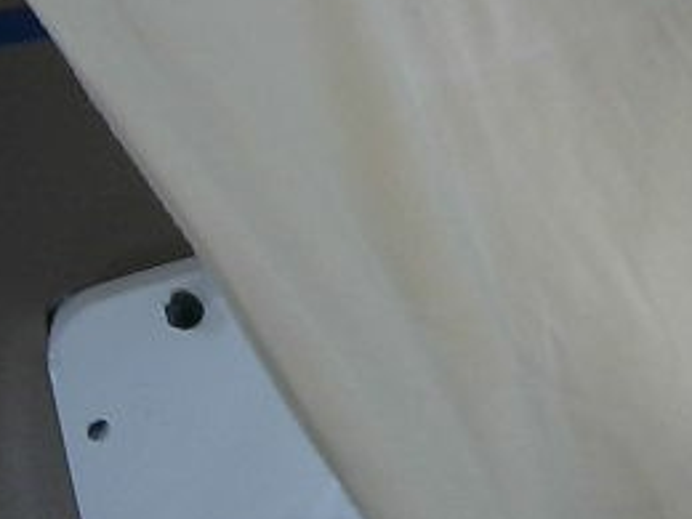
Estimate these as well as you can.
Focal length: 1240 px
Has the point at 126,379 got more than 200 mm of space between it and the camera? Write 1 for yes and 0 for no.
1
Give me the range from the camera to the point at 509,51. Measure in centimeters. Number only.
32.6
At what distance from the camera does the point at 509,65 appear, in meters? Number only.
0.325
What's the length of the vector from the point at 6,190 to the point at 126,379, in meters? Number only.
0.063
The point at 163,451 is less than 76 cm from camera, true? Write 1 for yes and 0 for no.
1
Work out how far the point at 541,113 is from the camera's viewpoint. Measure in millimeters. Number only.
321
